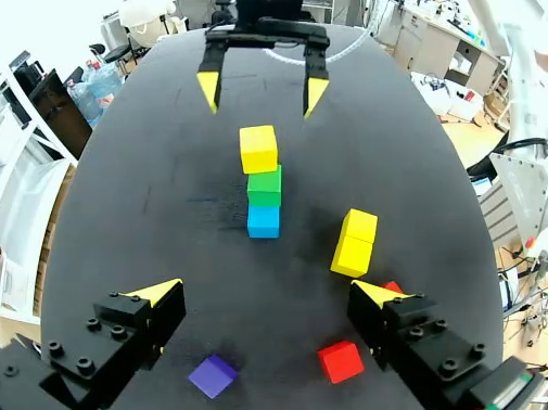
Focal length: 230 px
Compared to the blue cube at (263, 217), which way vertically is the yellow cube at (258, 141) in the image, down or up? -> up
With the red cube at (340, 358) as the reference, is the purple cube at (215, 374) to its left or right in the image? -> left
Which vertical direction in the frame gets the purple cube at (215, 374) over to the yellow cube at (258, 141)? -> up
